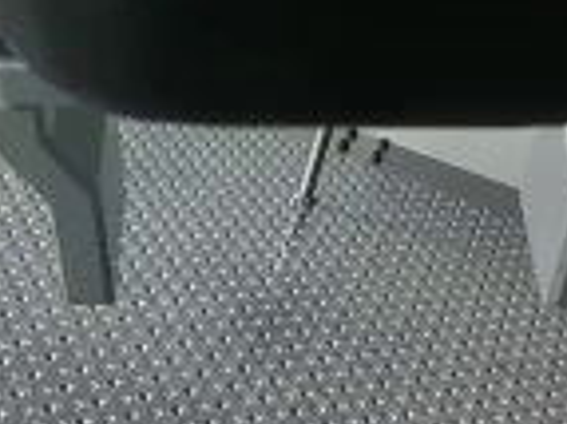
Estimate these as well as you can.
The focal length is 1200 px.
(1) whats closer to the camera point x=267, y=315 or point x=358, y=140
Solution: point x=267, y=315
(2) Check which of point x=148, y=378 and point x=255, y=136 is farther from the camera.
Solution: point x=255, y=136
(3) I want the depth gap: how far behind point x=465, y=414 is point x=239, y=156? Give it in inches. Just the number.
Solution: 8.5
(4) How far apart are point x=358, y=140 and point x=465, y=414 in real space, point to point? Give it in inches. Just the number.
Solution: 13.9
(5) So how far is point x=148, y=378 from point x=267, y=315? Give it in inches. Just the number.
Solution: 4.4
(6) What's the depth to point x=374, y=231? Give it in inches. Just the number.
Solution: 35.8
(7) Length of the straight line joining point x=255, y=136 and point x=239, y=156? Give it in inches. Just the number.
Solution: 1.6
